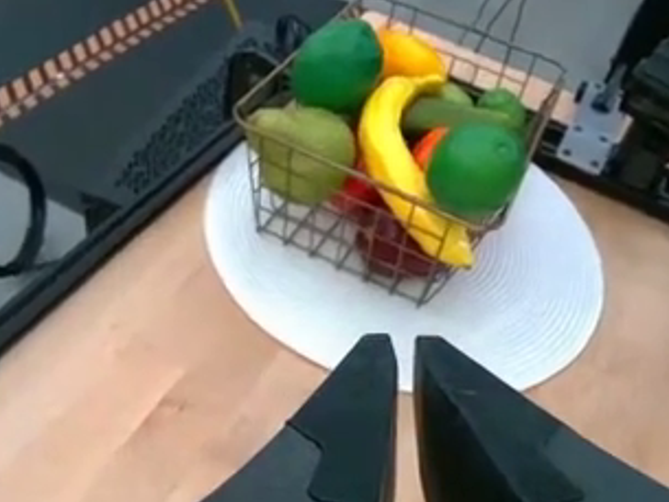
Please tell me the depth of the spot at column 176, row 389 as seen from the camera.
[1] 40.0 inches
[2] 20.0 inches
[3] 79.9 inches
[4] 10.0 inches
2
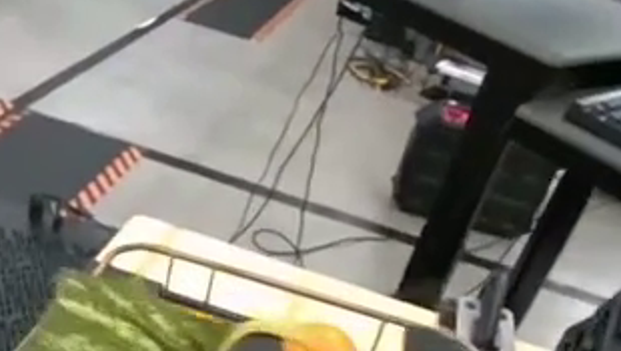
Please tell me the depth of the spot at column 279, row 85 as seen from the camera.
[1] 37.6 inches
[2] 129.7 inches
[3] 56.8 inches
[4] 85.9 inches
2
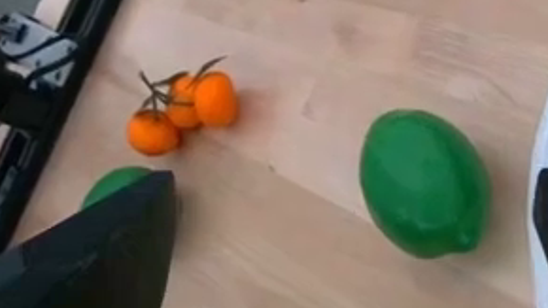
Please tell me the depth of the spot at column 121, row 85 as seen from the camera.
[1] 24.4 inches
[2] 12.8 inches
1
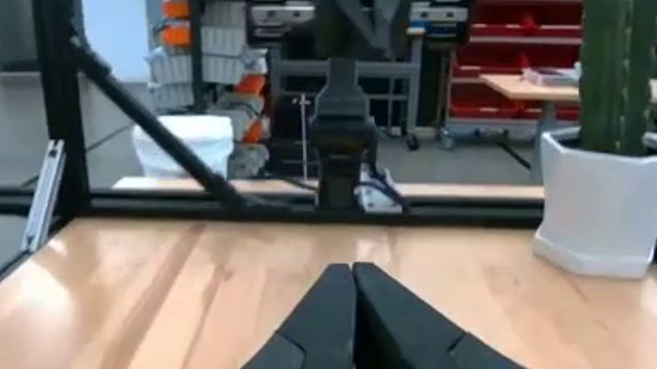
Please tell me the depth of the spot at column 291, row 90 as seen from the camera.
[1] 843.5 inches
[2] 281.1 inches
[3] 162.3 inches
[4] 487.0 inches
3
